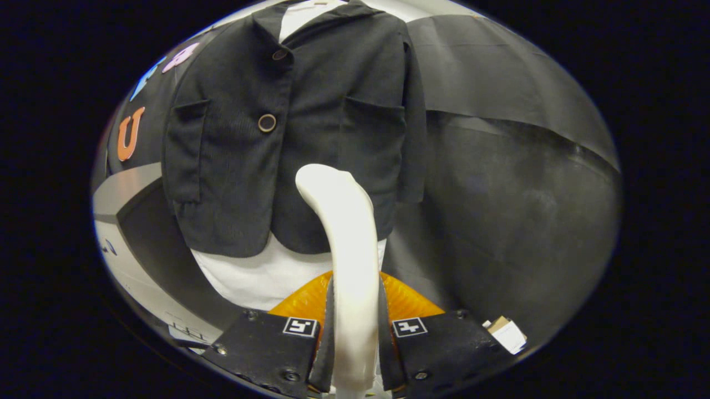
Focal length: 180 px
1. how about the surface at column 397, row 259, is it farther than 40 in from the camera
Reply YES or NO.
NO
2. How far is the surface at column 379, row 109 located from the surface at column 397, row 259 in inches? Number only.
28.4
3. Work out how far the surface at column 488, row 110 is from the camera's viewpoint. (in inches) Number only.
12.3
4. Which is nearer to the camera, would you say: the surface at column 438, row 297 or the surface at column 353, row 103?
surface at column 353, row 103
5. What's the distance from my viewpoint to the surface at column 379, row 109 in inches? Number only.
7.9
6. Estimate the distance between the camera and the surface at column 502, row 244. (in inches) Number only.
13.9
